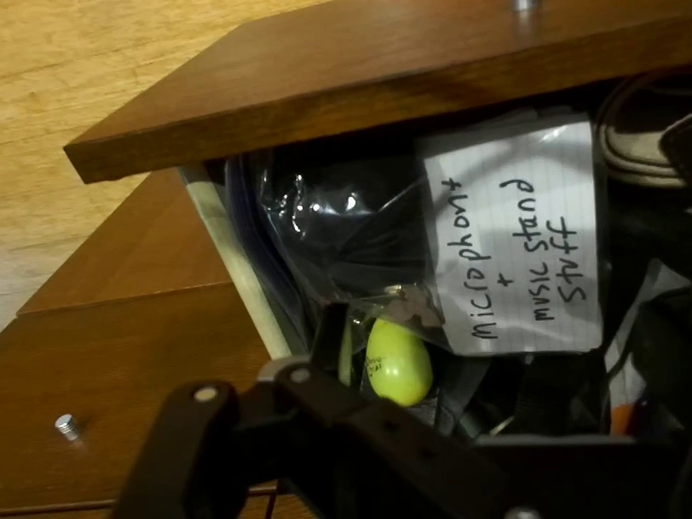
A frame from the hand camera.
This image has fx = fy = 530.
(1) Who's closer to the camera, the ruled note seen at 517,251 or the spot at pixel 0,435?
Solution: I'd say the ruled note seen at 517,251.
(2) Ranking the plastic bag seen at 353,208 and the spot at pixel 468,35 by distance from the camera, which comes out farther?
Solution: It would be the plastic bag seen at 353,208.
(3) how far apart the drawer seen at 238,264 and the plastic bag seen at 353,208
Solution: Around 64 millimeters.
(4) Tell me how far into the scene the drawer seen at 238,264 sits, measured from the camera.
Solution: About 250 millimeters from the camera.
